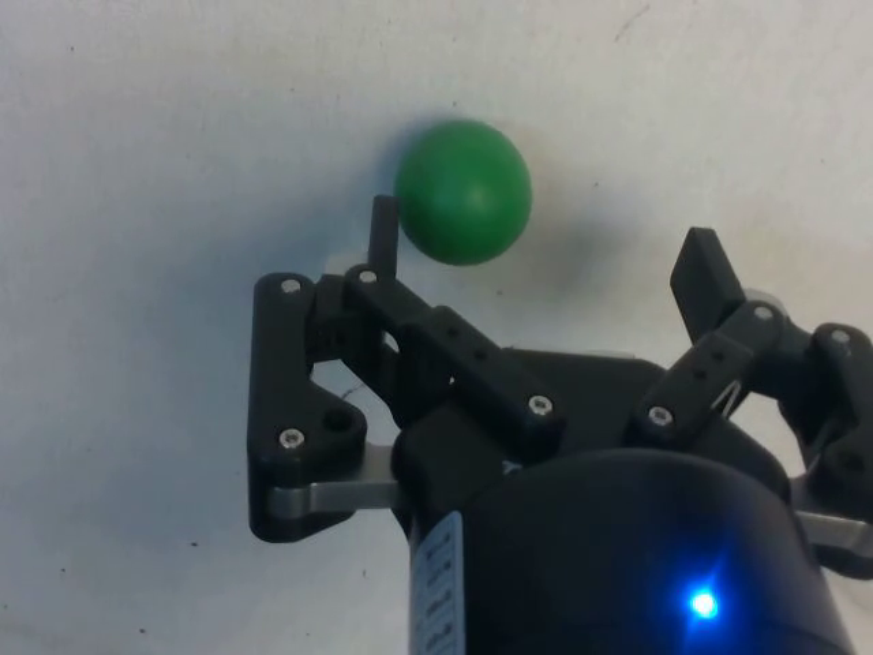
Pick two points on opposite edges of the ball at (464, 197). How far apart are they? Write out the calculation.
Physical span ≈ 4.2 cm
Edge pixels: (450, 120), (477, 263)
Apparent span = √((477 − 450)² + (263 − 120)²) = 146 px
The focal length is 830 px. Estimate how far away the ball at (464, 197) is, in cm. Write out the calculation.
Distance from the camera = focal length × physical span / apparent span = 830 × 4.2 / 146 = 23.9 cm
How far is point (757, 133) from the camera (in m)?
0.266
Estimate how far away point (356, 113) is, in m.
0.260
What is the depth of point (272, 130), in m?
0.263
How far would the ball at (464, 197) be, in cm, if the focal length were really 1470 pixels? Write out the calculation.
Distance from the camera = focal length × physical span / apparent span = 1470 × 4.2 / 146 = 42.3 cm
